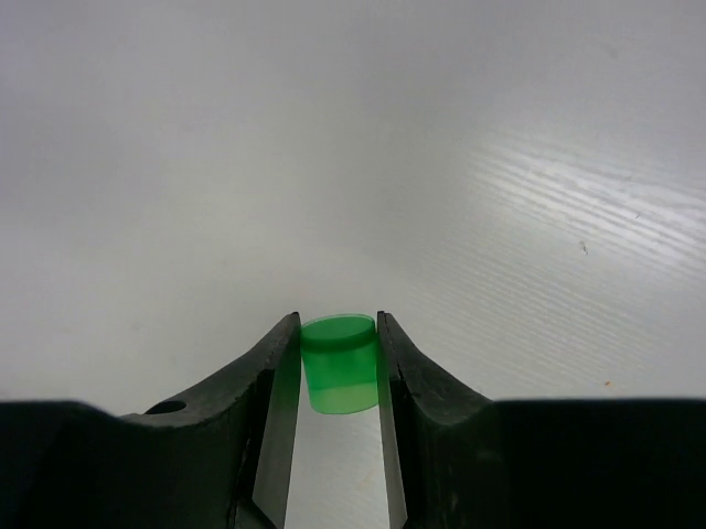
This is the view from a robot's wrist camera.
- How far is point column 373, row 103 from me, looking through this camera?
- ~24.5 centimeters
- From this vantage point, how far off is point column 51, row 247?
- ~28.9 centimeters
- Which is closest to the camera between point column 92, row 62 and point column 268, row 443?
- point column 268, row 443
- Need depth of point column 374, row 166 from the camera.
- ~24.7 centimeters
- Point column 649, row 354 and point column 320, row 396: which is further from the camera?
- point column 649, row 354
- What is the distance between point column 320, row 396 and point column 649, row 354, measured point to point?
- ~19.1 centimeters
